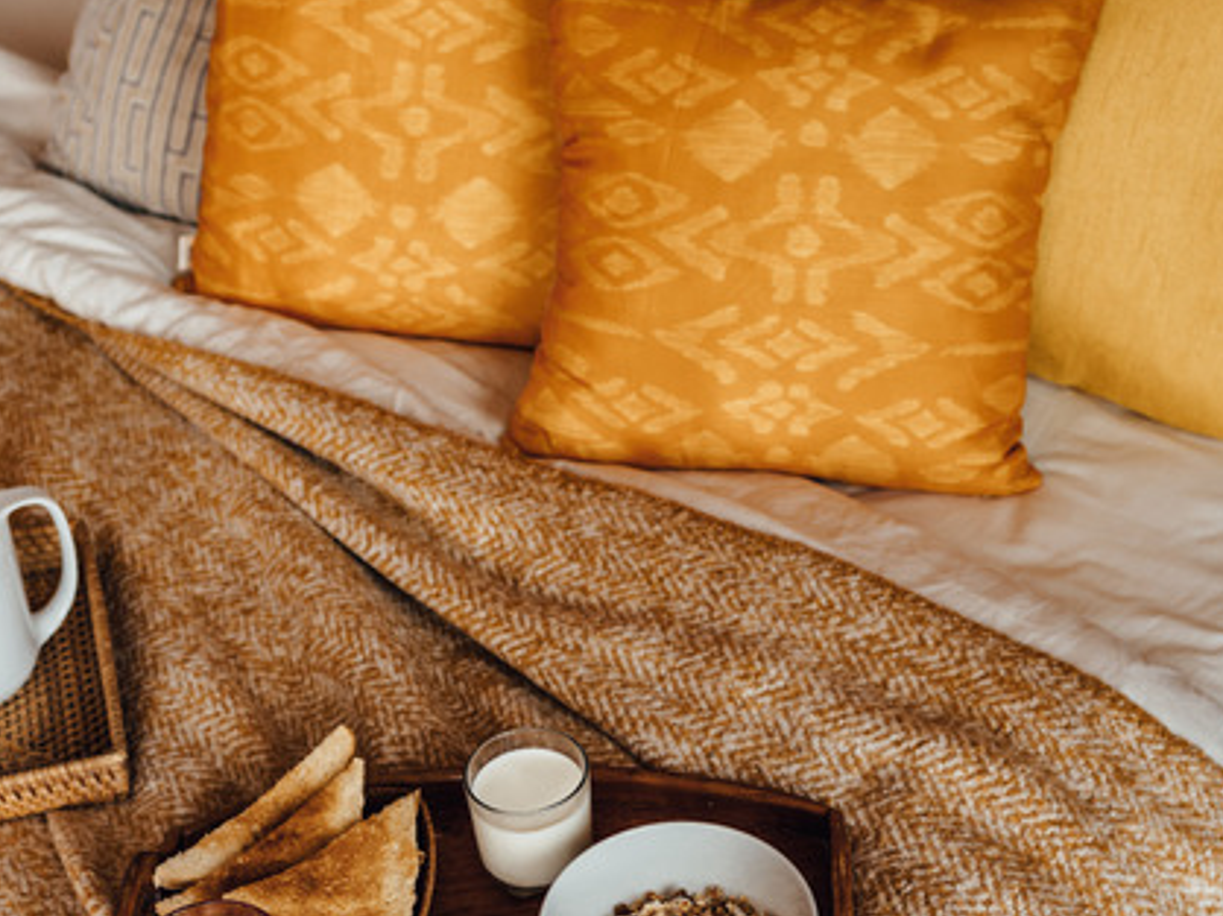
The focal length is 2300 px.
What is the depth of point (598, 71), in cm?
167.0
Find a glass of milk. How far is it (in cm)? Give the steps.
Pixel: (528, 806)
Edge pixels: (528, 727), (531, 894)
Span in pixels = √((531 − 528)² + (894 − 727)²) = 167 px
True span ≈ 10.2 cm
Depth = focal length × true span / span in pixels = 2300 × 10.2 / 167 = 140.5 cm
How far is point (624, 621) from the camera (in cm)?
156.3
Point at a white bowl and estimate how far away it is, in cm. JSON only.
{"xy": [665, 873], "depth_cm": 139.4}
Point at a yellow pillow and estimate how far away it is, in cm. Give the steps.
Pixel: (797, 223)
Edge pixels: (510, 428), (1101, 1)
Span in pixels = √((1101 − 510)² + (428 − 1)²) = 729 px
True span ≈ 52.1 cm
Depth = focal length × true span / span in pixels = 2300 × 52.1 / 729 = 164.4 cm
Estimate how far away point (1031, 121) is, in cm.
161.5
